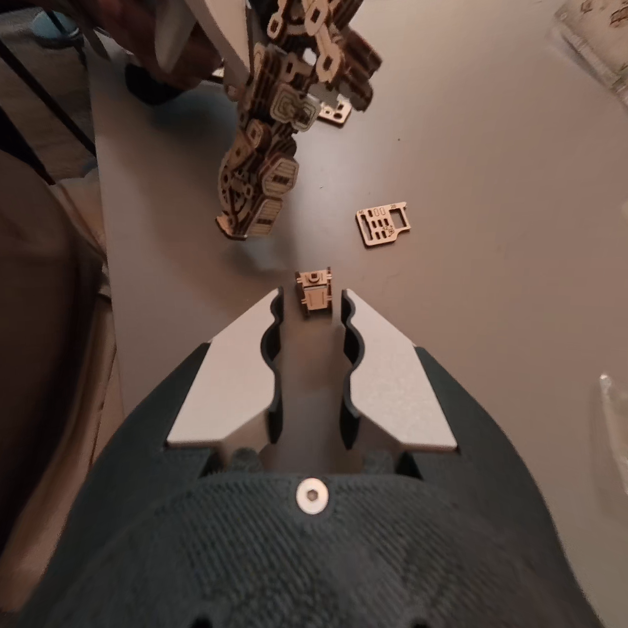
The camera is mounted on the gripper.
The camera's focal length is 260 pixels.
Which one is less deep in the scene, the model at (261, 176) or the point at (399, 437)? The point at (399, 437).
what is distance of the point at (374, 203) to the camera 19.3 centimetres.
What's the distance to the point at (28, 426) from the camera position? 16.5 centimetres.
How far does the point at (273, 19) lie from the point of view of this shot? 10.0 centimetres.
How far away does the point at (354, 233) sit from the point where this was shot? 18.6 centimetres.
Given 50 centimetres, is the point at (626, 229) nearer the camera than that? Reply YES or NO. YES.
